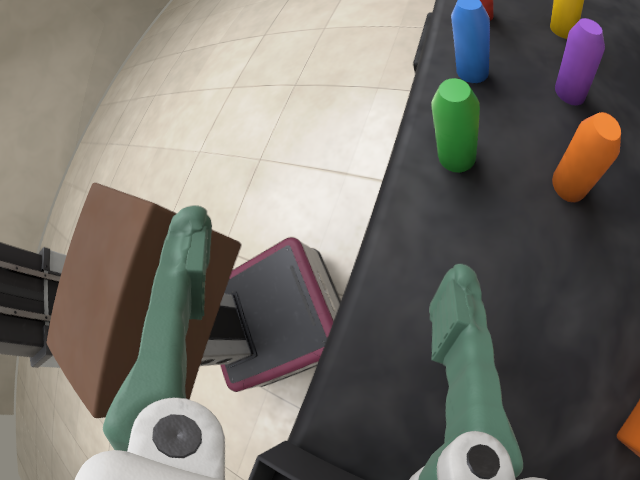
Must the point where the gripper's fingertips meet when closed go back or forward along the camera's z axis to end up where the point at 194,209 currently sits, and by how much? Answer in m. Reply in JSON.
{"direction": "back", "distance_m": 0.020}

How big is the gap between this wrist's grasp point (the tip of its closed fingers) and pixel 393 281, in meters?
0.069

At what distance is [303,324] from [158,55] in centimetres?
284.5

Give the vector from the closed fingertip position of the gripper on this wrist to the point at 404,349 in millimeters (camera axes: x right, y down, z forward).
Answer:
(46, 54, 40)

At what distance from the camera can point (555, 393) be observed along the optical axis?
133mm

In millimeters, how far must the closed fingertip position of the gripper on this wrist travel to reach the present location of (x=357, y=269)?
71

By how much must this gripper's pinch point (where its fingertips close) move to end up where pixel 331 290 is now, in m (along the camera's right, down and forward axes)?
(0.033, 0.152, 0.883)

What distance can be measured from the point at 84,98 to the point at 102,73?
349 millimetres

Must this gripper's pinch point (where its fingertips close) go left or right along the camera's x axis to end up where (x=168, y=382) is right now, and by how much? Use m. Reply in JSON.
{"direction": "left", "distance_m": 0.036}

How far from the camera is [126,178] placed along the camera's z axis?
1.909 meters

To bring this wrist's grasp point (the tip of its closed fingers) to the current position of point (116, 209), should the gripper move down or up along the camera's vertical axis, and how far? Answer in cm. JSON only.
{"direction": "up", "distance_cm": 2.9}

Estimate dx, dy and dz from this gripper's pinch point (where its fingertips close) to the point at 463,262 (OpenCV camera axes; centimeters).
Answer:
(8.1, 0.3, 4.0)

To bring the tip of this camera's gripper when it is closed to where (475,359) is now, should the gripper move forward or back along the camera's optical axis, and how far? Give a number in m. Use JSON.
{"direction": "back", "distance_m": 0.047}

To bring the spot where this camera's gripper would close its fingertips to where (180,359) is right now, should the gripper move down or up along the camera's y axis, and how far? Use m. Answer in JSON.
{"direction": "down", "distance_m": 0.018}

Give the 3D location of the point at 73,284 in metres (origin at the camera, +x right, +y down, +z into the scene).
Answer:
(-0.173, 0.031, 0.176)

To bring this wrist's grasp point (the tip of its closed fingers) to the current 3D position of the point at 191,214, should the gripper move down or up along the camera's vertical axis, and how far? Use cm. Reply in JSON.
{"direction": "up", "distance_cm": 2.0}

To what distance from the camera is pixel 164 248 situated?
100 millimetres

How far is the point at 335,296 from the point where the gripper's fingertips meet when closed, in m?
0.906

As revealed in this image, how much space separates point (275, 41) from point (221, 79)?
414 millimetres

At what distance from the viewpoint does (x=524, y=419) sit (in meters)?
0.136
